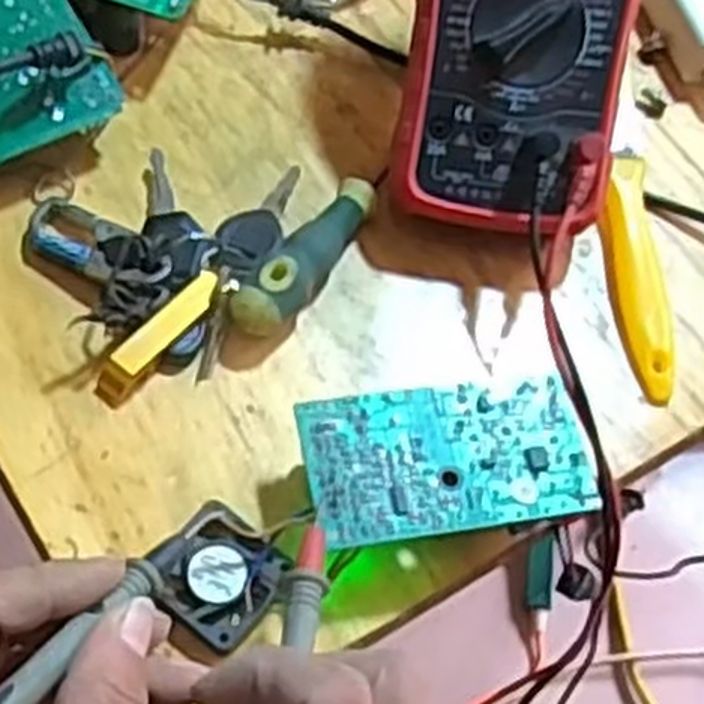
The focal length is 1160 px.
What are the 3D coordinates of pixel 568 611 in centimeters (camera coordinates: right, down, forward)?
(18.0, 21.6, 96.8)

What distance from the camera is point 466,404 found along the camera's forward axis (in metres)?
0.42

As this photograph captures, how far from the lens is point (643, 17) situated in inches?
21.66

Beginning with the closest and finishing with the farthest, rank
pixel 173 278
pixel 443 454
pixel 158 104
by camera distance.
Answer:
pixel 443 454, pixel 173 278, pixel 158 104

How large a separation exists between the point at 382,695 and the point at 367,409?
0.11 meters

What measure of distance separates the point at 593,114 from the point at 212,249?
0.523 ft

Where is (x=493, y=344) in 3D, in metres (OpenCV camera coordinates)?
(0.057, -0.003, 0.469)

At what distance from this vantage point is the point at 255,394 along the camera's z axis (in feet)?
1.45

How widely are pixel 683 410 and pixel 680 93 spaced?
0.536 ft

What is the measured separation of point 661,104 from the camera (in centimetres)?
53.2

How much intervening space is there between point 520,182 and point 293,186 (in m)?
0.10

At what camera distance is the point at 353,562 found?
41.4 cm

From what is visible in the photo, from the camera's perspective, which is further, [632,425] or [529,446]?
[632,425]

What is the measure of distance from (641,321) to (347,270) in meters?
0.12

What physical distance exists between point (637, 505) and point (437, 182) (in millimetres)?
637

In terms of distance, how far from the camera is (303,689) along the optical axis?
0.996 feet

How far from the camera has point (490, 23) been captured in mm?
450

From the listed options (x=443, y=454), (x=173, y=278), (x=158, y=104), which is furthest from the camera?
(x=158, y=104)

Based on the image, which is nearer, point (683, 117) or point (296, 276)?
point (296, 276)

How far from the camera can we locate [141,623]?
33.4 cm

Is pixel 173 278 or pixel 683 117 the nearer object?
pixel 173 278

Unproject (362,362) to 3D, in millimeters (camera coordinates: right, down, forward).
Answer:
(4, 4, 457)

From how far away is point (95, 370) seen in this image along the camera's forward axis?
0.44 m
